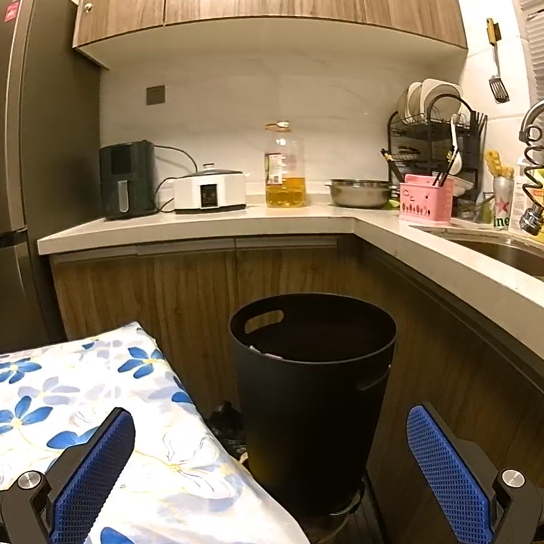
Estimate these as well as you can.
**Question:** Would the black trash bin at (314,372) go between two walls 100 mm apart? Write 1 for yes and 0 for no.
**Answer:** 0

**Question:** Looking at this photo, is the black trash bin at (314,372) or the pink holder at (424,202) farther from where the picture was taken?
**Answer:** The pink holder

